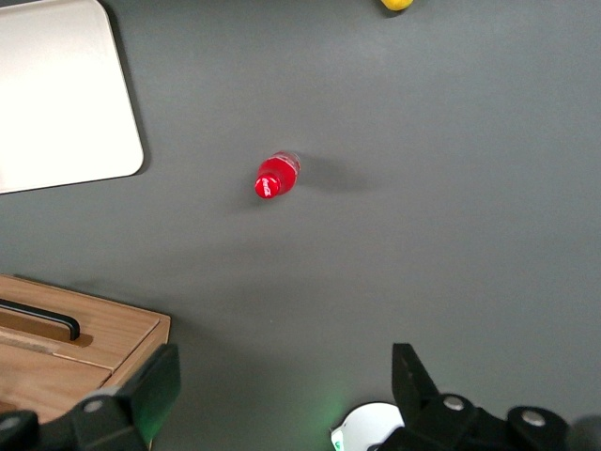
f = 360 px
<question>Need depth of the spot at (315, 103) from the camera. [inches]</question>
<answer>Approx. 22.1 in</answer>
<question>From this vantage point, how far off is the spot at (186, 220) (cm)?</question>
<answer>Approx. 62.8 cm</answer>
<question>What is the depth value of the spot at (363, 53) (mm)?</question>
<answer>Approx. 538 mm</answer>
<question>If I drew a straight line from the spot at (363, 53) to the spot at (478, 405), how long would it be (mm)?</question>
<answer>Approx. 687 mm</answer>
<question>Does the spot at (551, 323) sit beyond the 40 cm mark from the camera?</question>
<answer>Yes</answer>
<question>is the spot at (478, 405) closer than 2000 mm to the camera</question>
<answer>Yes</answer>
